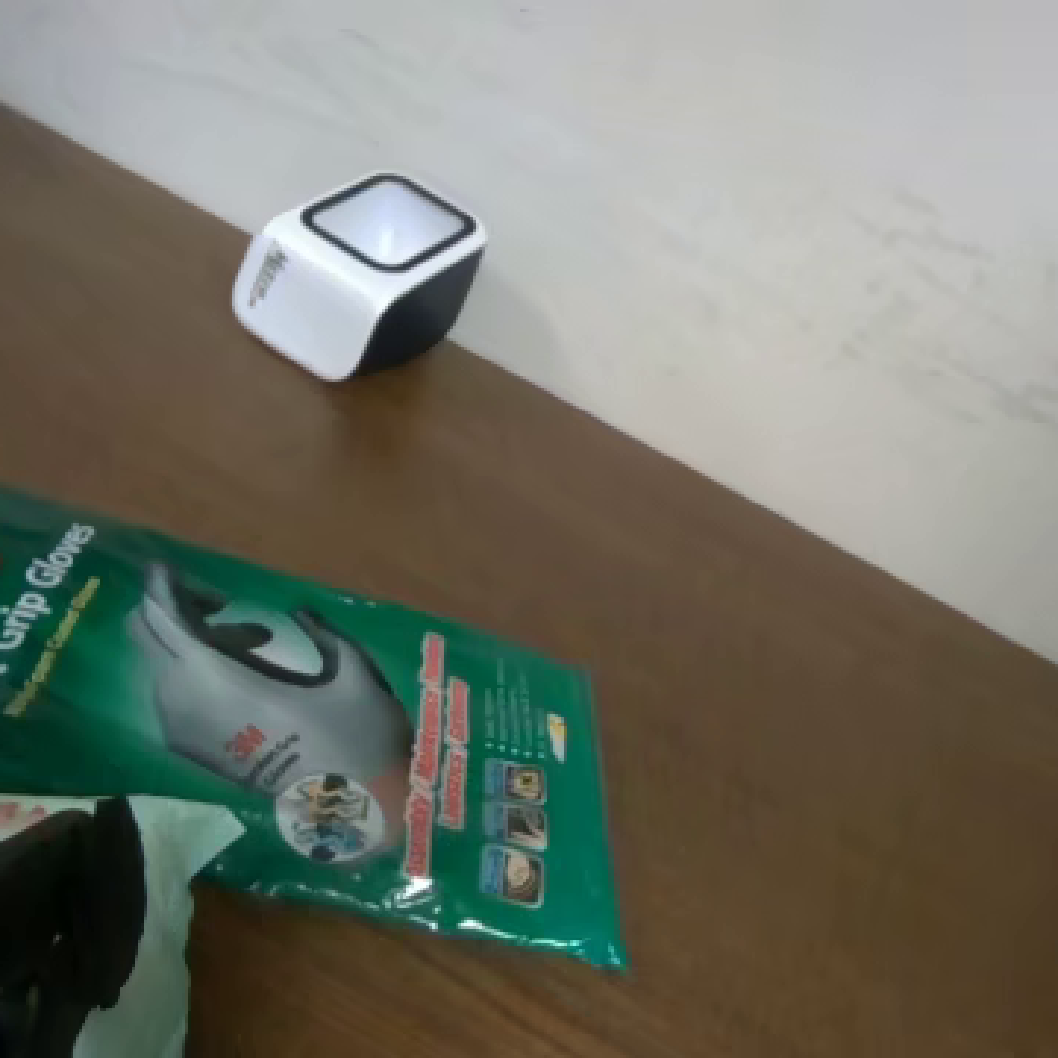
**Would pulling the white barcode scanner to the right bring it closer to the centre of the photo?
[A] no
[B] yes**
[B] yes

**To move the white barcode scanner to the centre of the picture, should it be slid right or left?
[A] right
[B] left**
[A] right

